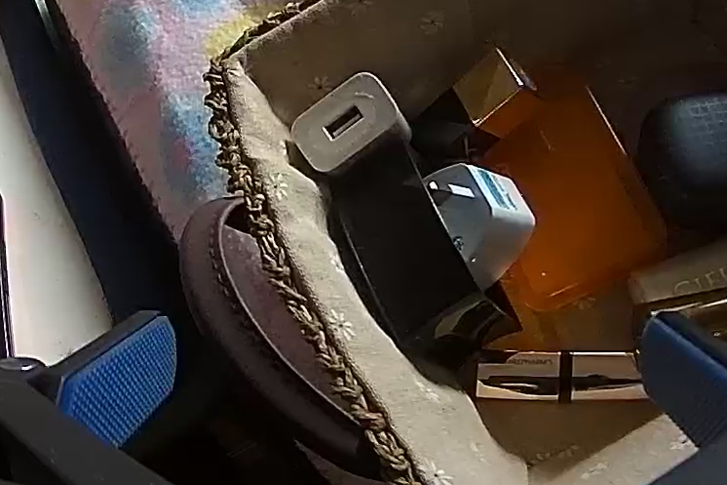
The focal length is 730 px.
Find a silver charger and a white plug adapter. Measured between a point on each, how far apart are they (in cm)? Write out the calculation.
Silver charger: at (346, 123), depth ≈ 22.2 cm
White plug adapter: at (480, 220), depth ≈ 22.0 cm
Offset in the image plane ≈ 5.0 cm
Depth offset = 22.2 - 22.0 = 0.2 cm
Distance = √(offset in the image plane² + depth offset²) = √(5.0² + 0.2²) = 5.0 cm
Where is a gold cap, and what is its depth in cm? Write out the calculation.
Location: (494, 94)
Edge pixels: (472, 68), (521, 122)
Apparent span = √((521 - 472)² + (122 - 68)²) = 73 px
True span ≈ 2.5 cm
Distance = focal length × true span / apparent span = 730 × 2.5 / 73 = 25.0 cm
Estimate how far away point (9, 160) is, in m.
0.39
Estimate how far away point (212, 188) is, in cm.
30.8
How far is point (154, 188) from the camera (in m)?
0.34
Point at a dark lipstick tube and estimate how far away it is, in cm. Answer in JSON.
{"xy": [562, 379], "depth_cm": 22.7}
